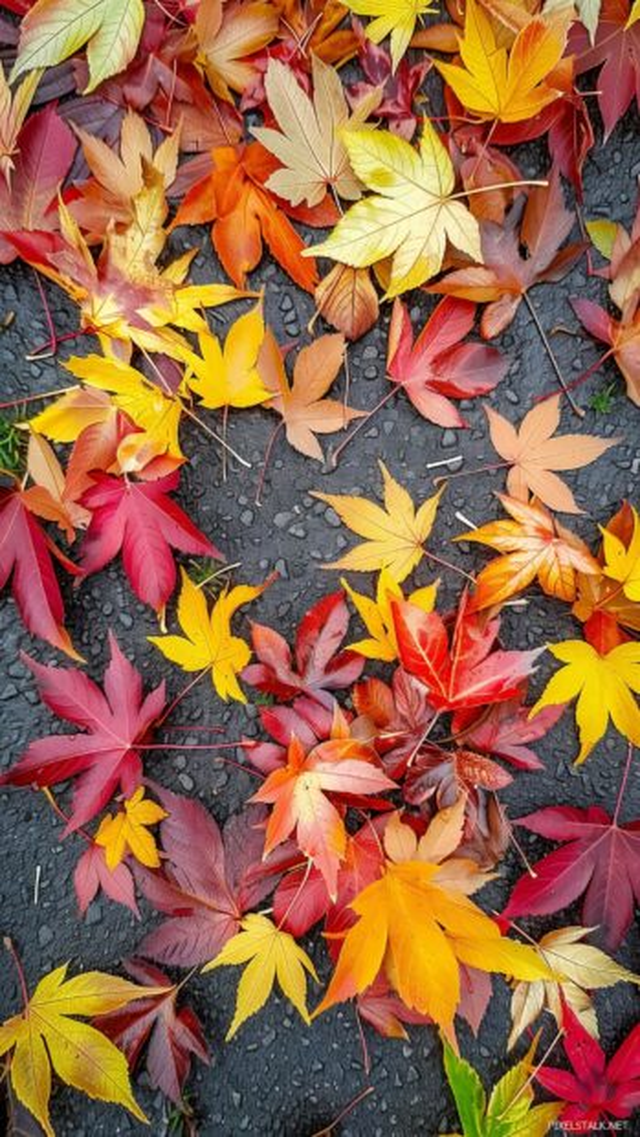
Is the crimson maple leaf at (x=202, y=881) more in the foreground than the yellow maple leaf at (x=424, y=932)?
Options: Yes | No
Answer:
No
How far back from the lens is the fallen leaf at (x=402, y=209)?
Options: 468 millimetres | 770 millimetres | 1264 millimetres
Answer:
468 millimetres
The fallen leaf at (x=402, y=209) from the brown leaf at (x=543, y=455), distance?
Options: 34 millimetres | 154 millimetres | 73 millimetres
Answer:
154 millimetres
